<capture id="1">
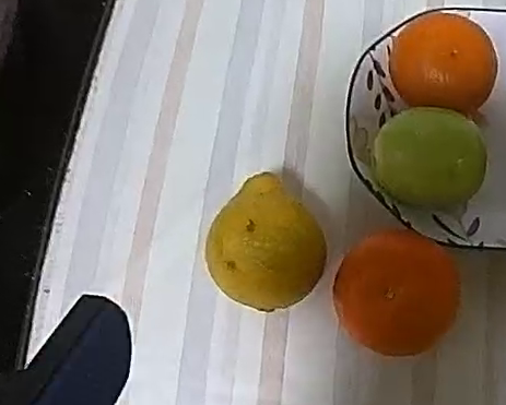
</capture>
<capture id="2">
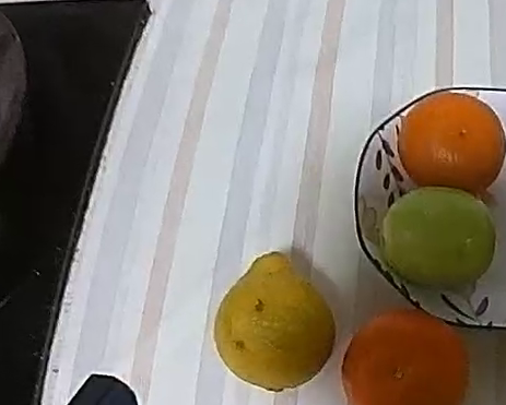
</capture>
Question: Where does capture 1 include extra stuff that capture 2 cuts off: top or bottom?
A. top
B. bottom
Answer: B.

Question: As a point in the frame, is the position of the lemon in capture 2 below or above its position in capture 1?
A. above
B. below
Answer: B.

